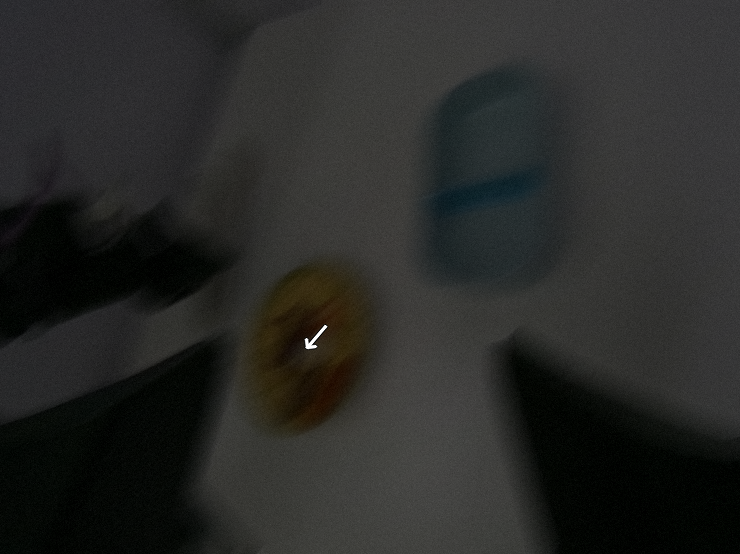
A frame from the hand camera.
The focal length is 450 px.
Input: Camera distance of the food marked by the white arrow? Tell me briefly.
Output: It's about 454 mm away.
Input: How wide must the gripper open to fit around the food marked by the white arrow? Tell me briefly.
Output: It measures about 35 mm.
